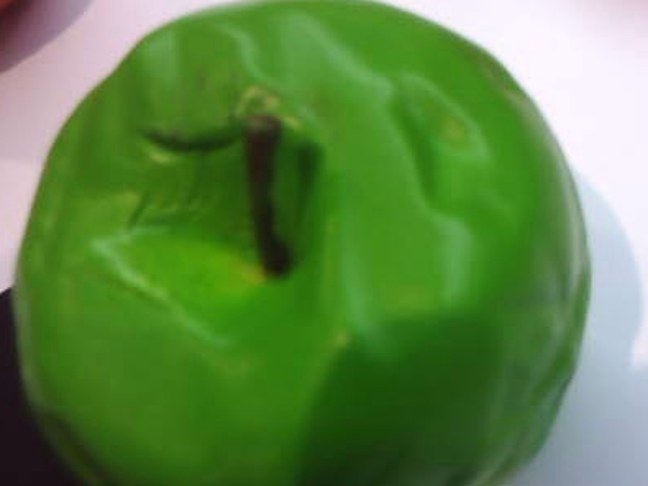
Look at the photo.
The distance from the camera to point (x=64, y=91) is 195 mm.
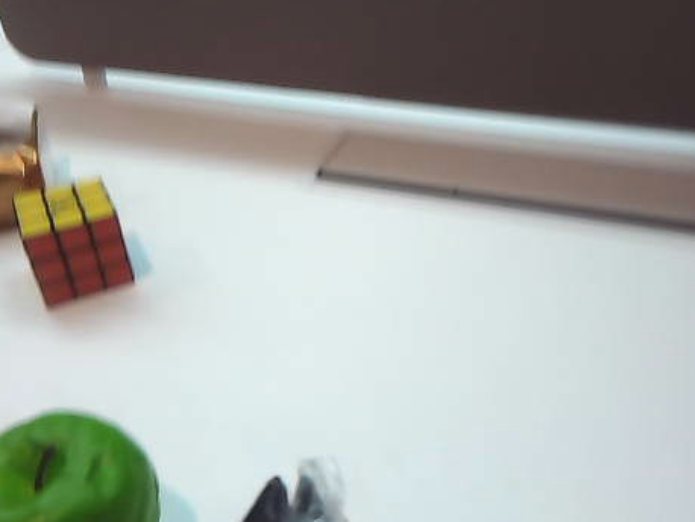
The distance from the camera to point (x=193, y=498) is 337 mm.
